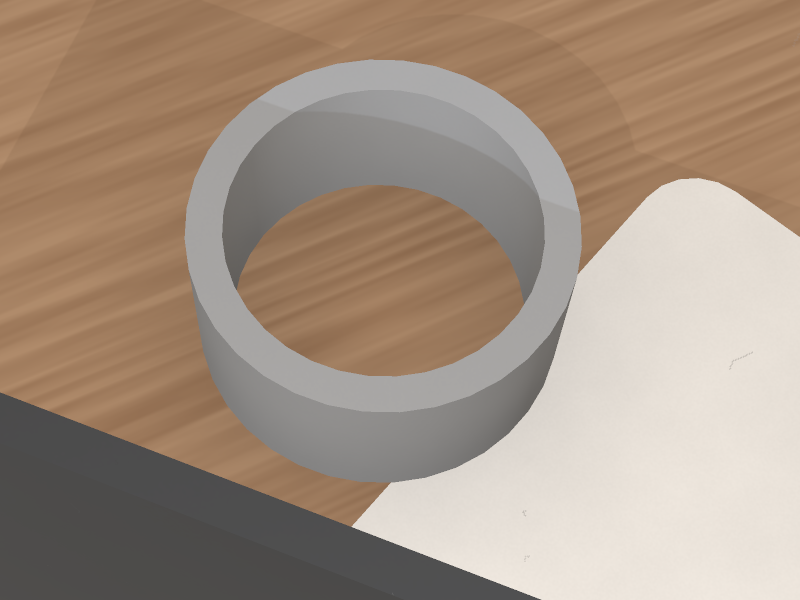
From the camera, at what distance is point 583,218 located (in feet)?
1.510

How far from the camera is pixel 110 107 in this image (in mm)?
470

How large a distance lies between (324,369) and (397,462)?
3.9 cm

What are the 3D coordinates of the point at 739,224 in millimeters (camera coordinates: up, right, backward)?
(20, 91, -461)

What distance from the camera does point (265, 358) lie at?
1.271 feet

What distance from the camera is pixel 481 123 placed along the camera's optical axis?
0.417 m

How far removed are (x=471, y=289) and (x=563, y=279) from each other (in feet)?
0.182

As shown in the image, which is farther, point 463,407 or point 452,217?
point 452,217

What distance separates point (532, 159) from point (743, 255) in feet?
0.256

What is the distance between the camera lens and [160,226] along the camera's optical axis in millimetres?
455

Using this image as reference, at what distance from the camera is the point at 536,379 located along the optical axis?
41.6 centimetres

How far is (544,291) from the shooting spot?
1.302 feet

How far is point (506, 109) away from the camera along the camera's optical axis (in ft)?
1.369

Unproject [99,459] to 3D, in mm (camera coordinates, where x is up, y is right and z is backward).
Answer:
(-23, -43, -248)

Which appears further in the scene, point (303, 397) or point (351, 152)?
point (351, 152)

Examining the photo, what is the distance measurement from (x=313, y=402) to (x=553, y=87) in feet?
0.455

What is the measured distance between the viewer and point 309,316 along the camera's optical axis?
44.5 centimetres

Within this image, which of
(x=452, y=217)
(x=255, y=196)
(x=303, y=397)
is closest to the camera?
(x=303, y=397)

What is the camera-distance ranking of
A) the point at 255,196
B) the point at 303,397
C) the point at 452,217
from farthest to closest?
1. the point at 452,217
2. the point at 255,196
3. the point at 303,397

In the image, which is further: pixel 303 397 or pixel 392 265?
pixel 392 265

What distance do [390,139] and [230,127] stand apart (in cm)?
4.7

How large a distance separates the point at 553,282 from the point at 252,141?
8.0 centimetres

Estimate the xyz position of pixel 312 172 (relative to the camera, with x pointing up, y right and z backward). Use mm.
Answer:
(33, -23, -447)
